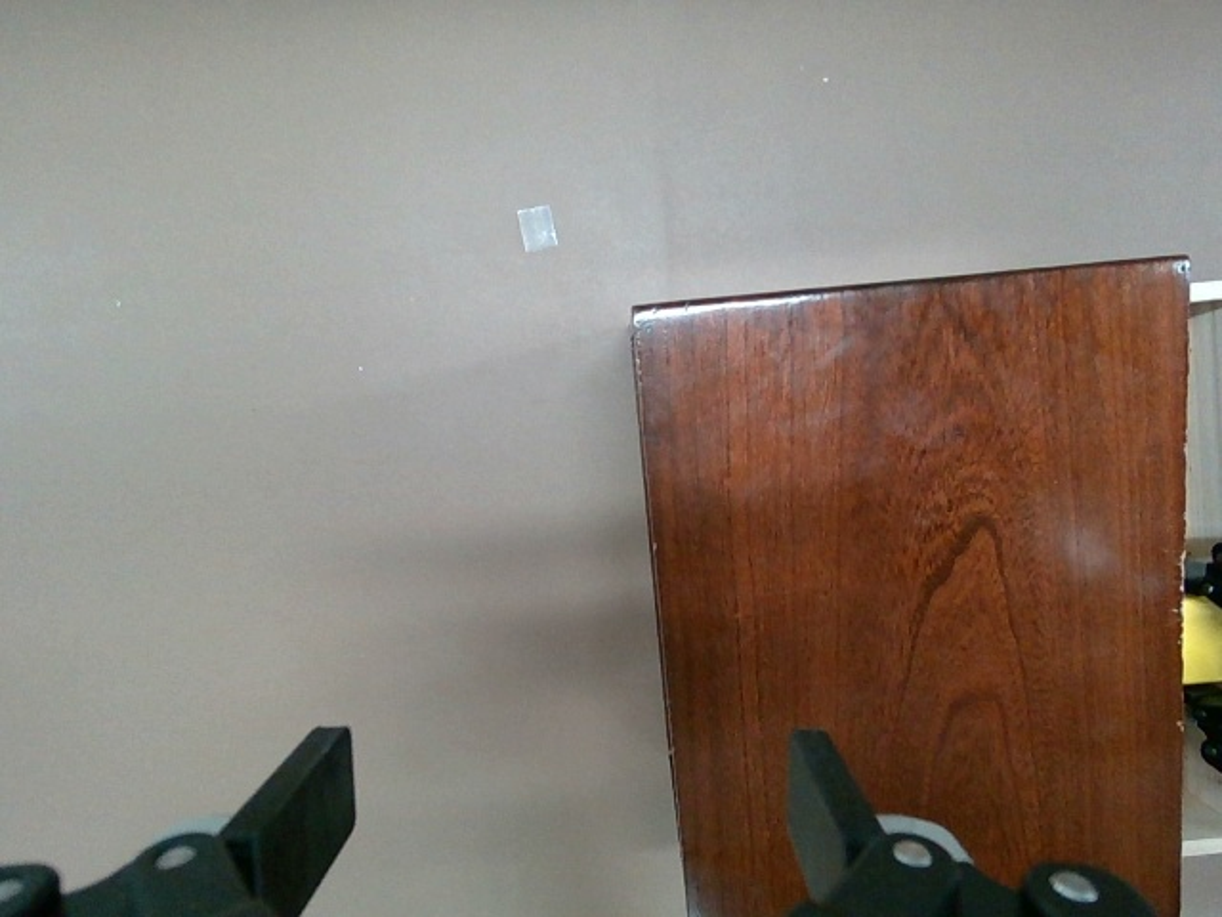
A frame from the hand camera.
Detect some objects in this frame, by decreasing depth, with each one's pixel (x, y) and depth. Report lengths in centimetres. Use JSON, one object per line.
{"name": "white tape piece", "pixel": [537, 228], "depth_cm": 53.6}
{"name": "brown wooden panel", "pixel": [936, 528], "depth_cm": 35.4}

